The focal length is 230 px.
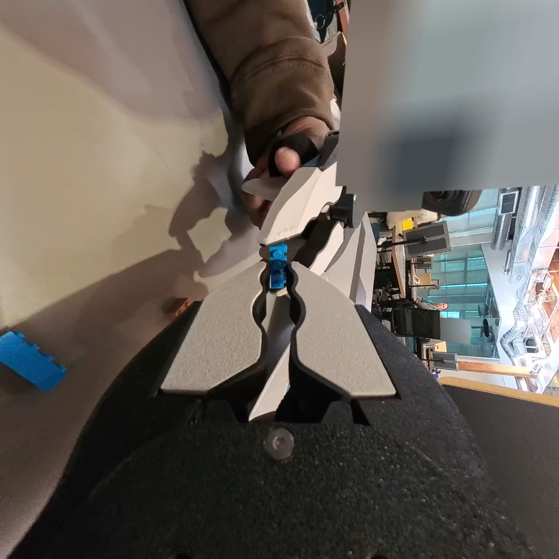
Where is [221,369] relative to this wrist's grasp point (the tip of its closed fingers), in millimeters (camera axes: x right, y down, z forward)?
(-17, 35, -75)

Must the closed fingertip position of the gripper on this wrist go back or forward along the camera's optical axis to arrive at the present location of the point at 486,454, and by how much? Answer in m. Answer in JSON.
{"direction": "forward", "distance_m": 0.231}

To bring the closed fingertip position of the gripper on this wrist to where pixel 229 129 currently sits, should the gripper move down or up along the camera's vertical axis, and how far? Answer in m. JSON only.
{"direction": "up", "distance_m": 0.151}

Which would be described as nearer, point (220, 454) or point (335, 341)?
point (220, 454)

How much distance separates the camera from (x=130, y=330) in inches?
6.09

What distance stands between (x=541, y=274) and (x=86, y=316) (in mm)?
7321

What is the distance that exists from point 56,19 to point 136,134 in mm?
62

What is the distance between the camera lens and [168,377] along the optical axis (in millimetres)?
66

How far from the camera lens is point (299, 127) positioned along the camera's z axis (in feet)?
0.656

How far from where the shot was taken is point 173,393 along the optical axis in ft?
0.207

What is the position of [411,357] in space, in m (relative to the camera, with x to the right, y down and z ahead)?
(0.042, 0.025, 0.075)

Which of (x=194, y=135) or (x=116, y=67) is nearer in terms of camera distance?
(x=116, y=67)

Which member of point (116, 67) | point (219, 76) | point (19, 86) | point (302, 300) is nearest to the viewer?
point (302, 300)

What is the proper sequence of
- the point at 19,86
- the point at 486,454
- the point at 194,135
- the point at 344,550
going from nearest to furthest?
the point at 344,550, the point at 19,86, the point at 194,135, the point at 486,454

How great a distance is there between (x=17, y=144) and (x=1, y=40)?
5.1 centimetres

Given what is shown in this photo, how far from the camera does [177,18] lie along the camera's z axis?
0.205 m

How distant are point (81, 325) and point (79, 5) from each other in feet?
0.641

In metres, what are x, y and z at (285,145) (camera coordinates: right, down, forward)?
(0.004, -0.087, 0.153)

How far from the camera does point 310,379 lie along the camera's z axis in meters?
0.069

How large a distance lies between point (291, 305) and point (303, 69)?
0.224 metres

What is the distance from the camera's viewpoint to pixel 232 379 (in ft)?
0.219

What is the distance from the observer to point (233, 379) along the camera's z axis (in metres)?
0.067

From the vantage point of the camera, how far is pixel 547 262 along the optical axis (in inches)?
187.35

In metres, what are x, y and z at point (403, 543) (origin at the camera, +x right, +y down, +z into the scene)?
(0.020, 0.043, 0.038)

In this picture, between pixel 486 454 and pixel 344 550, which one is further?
pixel 486 454

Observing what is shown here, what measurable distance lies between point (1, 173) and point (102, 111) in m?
0.072

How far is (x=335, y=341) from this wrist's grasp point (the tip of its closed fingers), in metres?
0.074
